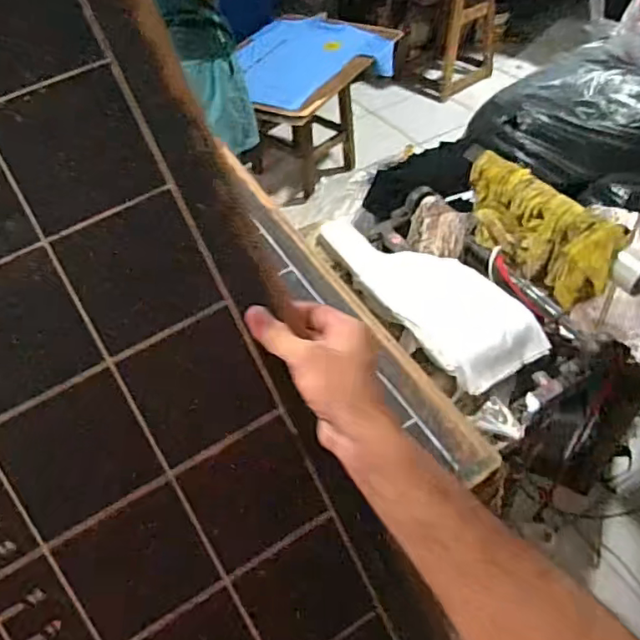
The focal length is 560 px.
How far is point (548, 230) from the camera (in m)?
1.017
